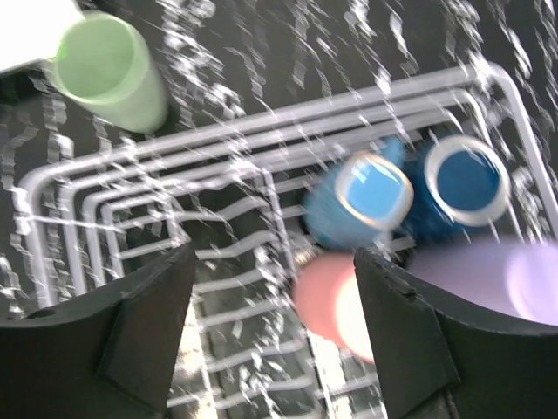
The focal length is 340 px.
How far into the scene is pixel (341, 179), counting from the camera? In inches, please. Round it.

10 in

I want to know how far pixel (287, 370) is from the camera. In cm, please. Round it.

35 cm

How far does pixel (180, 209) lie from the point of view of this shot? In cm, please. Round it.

37 cm

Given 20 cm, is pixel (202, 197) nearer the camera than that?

nope

